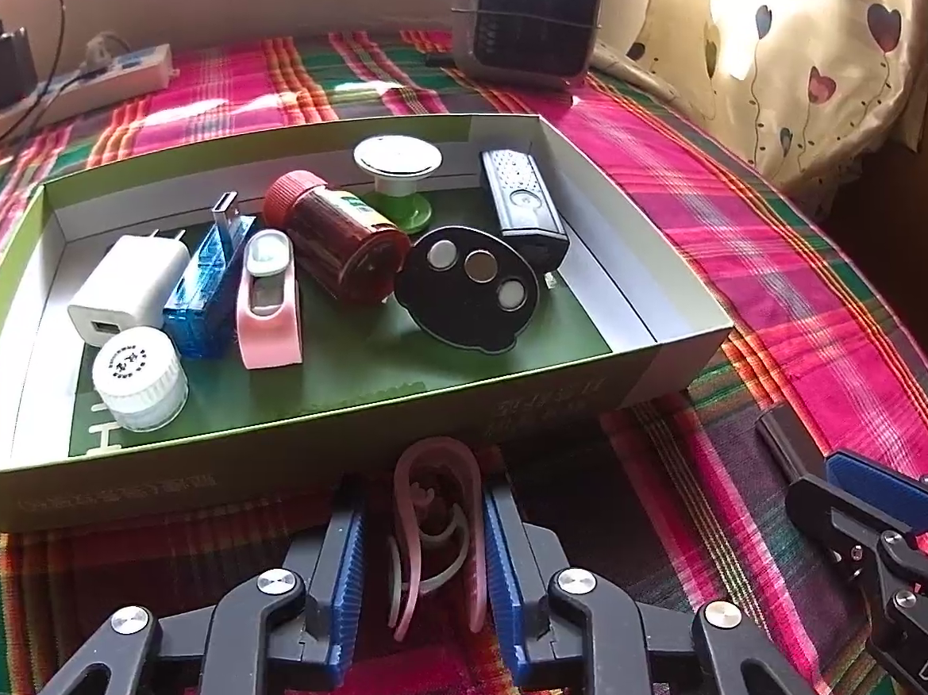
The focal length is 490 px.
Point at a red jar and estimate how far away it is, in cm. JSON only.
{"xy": [348, 247], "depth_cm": 14.7}
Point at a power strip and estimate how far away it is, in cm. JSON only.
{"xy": [141, 71], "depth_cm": 29.6}
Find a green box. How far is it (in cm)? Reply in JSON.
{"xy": [626, 322], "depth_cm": 17.9}
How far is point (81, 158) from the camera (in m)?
0.23
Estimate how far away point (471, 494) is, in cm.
11.7
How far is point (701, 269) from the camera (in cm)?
21.0
